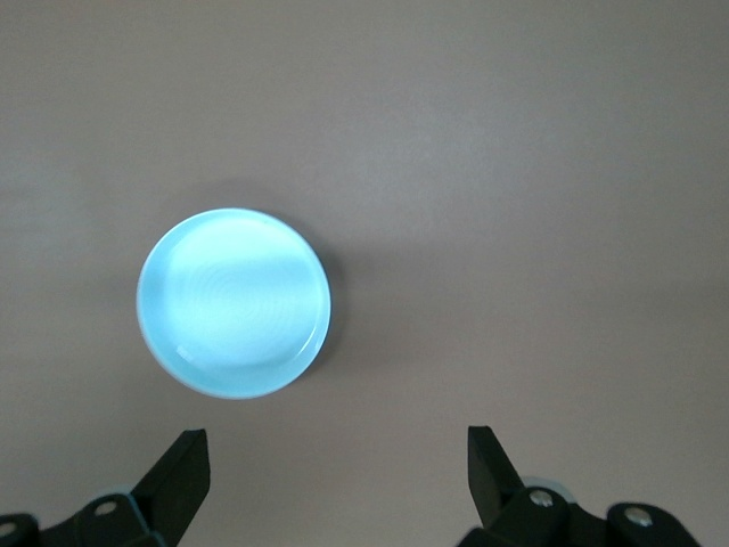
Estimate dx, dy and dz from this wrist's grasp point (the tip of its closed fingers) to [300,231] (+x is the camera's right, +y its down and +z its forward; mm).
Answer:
(-55, -102, 266)

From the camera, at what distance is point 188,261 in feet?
1.410

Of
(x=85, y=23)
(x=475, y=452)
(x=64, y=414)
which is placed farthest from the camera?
(x=64, y=414)

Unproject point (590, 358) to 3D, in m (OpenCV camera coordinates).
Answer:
(0.230, 0.085, 0.451)

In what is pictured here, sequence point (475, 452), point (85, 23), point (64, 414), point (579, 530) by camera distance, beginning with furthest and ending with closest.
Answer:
point (64, 414) → point (85, 23) → point (475, 452) → point (579, 530)

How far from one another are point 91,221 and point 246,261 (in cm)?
15.5

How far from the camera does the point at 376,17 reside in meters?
0.403

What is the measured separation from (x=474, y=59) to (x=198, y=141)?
27.1 centimetres

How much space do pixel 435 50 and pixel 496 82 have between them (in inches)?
2.52

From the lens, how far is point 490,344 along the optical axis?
447 mm

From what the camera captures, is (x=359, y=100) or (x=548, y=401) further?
(x=548, y=401)

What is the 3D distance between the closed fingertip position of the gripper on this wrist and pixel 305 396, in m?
0.300

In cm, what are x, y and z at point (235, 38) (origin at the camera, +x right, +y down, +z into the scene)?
(-12.2, -21.9, 40.4)

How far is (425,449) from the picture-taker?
1.515 feet

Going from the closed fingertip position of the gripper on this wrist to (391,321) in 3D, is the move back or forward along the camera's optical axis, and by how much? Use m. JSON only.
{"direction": "forward", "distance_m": 0.279}

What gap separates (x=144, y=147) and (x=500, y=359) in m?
0.406

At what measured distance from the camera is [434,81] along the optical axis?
411 mm

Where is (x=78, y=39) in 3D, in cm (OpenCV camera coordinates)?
(-26.6, -21.7, 40.1)

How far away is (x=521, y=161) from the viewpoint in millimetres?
423

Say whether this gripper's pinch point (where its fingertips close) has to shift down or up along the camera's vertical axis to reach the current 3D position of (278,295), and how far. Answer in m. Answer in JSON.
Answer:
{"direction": "up", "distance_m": 0.040}

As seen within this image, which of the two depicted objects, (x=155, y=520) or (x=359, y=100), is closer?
(x=155, y=520)

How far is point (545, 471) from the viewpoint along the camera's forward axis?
1.533ft

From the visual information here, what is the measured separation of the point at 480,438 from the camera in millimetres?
138

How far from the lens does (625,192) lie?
1.405ft

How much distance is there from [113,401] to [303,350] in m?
0.205

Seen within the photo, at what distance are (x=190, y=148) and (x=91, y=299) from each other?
0.180 m
